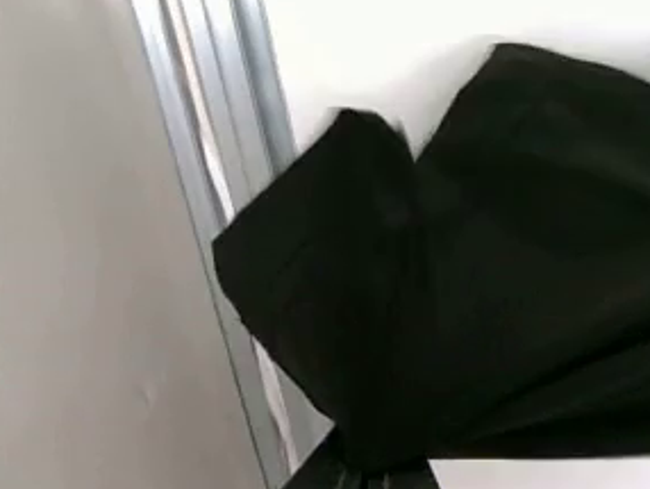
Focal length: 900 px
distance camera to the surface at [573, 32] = 26 centimeters.
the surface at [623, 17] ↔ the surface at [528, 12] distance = 3 centimeters.
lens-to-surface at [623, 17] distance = 25 centimeters.
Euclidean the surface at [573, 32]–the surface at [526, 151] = 4 centimeters.
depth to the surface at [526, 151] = 26 centimeters.
